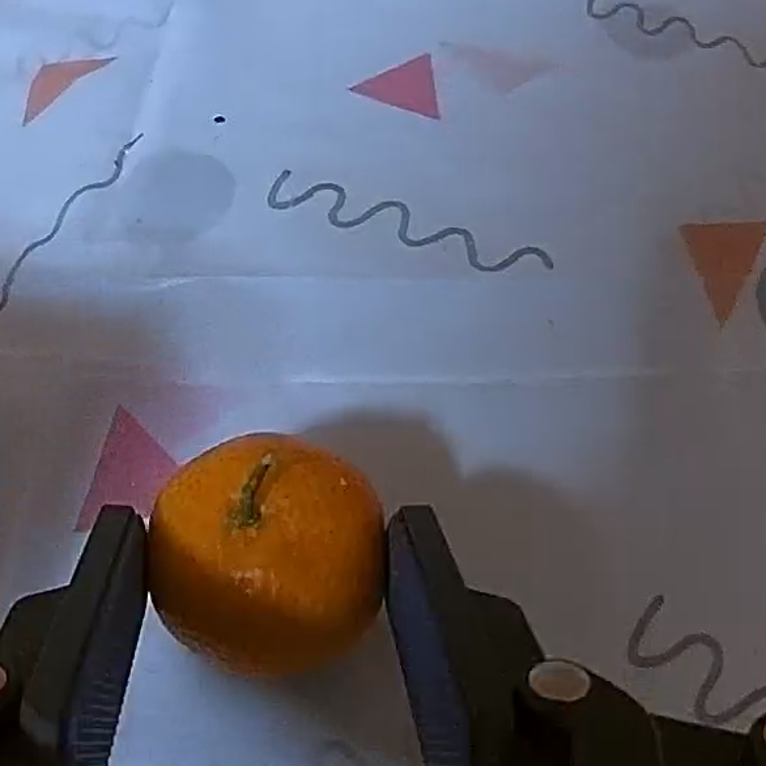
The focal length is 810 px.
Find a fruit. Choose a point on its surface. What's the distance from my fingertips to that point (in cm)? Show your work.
Where the fingertips would meet: at (270, 532), depth ~ 12.9 cm
Fruit: at (269, 530), depth ~ 11.1 cm
Forward = object depth - fingertip depth = 11.1 - 12.9 = -1.8 cm
Right of the fingertips ~ 0.0 cm
Down from the fingertips ~ -0.5 cm
Distance = sqrt(forward**2 + right**2 + down**2) = sqrt((-1.8)**2 + 0.0**2 + (-0.5)**2) = 1.9 cm
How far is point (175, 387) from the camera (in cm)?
16.6
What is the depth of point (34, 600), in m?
0.096
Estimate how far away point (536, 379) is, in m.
0.153
